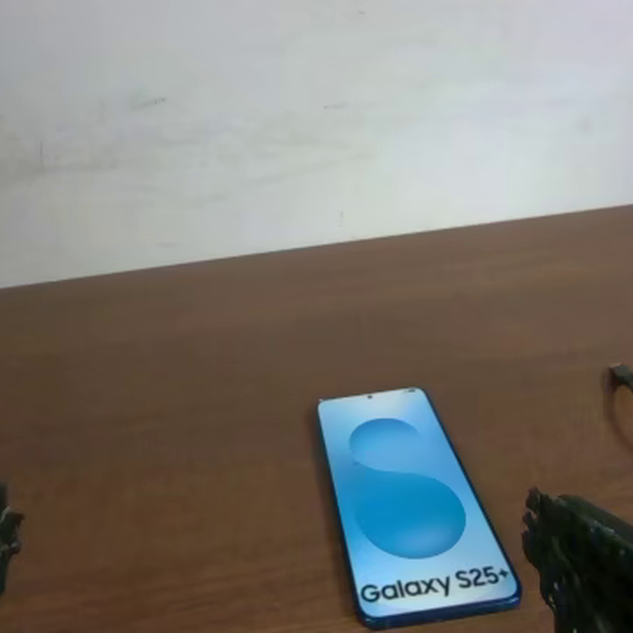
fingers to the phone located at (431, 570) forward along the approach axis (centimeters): 11.9
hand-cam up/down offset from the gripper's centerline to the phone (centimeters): 15.4 down
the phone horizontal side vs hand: right
